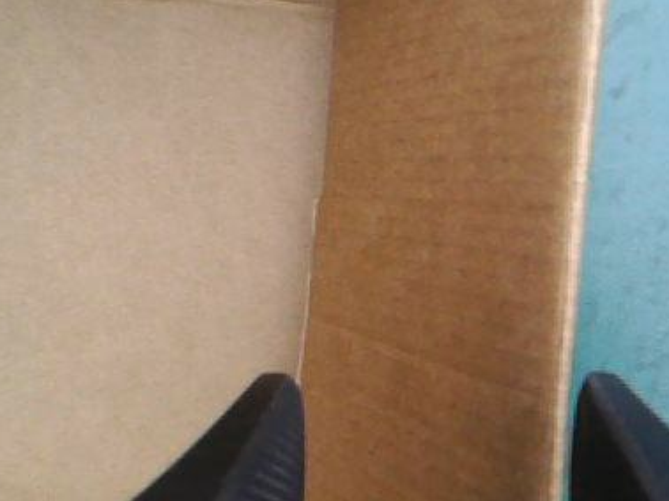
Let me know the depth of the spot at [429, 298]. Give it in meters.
The spot at [429, 298] sits about 0.175 meters away.
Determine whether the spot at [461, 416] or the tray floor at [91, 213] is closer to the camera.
The spot at [461, 416] is closest.
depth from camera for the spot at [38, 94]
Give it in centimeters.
27.4 centimeters.
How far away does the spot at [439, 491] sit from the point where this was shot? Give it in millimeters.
Around 167 millimeters.
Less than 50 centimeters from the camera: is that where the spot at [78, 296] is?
yes
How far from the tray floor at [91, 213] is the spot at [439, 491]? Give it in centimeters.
Close to 15.0 centimeters.
